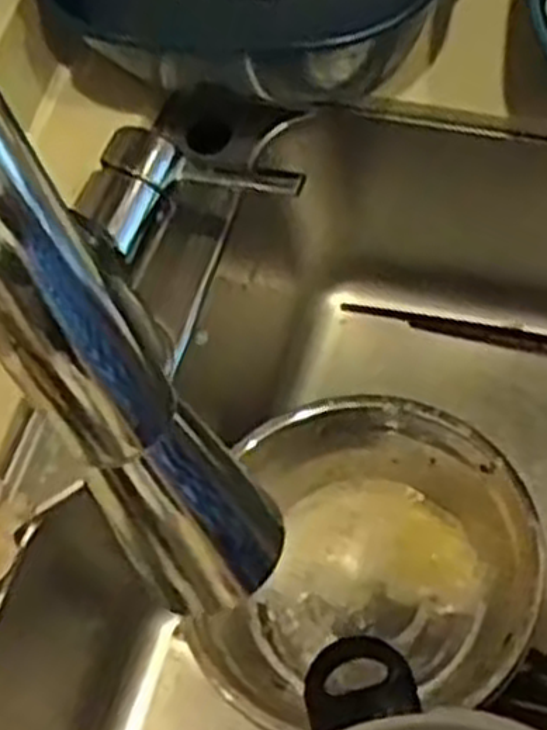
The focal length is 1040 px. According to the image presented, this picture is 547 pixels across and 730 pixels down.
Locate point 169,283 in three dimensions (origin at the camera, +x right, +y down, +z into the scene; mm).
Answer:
(-59, -46, 608)

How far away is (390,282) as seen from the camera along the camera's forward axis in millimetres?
757

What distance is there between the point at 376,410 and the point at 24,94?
278 mm

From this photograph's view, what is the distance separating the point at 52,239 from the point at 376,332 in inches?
21.77

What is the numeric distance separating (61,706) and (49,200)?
498 mm

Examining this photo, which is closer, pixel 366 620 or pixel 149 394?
pixel 149 394

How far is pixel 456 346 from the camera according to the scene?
74.7cm

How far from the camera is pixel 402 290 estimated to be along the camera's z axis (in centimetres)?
75.3

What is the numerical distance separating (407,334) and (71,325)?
1.821ft

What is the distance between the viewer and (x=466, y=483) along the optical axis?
662 millimetres

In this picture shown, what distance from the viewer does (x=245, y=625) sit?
658mm

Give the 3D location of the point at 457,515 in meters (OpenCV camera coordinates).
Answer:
(0.121, 0.099, 0.672)

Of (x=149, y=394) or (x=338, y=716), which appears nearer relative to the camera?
(x=149, y=394)

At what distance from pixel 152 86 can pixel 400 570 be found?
33.4 cm

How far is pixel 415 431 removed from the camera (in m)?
0.652

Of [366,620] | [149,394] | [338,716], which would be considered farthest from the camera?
[366,620]

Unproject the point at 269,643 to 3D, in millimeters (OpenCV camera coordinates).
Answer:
(-2, 175, 649)

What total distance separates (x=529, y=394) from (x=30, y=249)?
1.832ft

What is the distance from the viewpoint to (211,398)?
70.3 cm

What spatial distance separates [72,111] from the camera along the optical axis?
2.097 ft

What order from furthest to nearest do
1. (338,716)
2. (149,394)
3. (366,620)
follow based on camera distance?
1. (366,620)
2. (338,716)
3. (149,394)

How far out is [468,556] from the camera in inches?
26.12

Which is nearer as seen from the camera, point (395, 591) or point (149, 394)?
point (149, 394)
